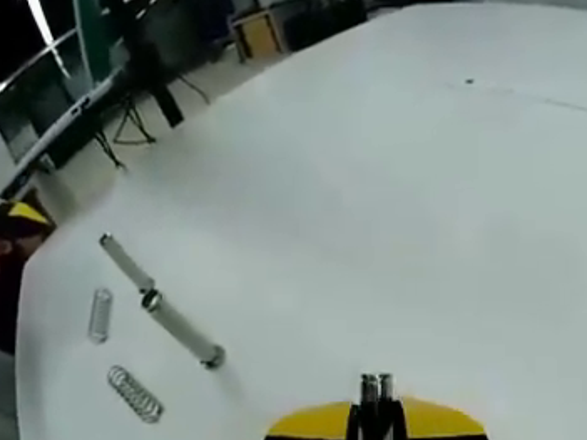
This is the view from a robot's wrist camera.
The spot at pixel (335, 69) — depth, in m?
0.565 m.
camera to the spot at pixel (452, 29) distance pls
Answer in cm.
58.9 cm.
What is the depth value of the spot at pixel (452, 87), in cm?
35.8 cm.
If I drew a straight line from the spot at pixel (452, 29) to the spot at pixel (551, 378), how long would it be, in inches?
27.2 in.
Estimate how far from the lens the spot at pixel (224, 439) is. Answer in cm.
15.2 cm.
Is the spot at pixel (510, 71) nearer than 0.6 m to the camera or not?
Yep.
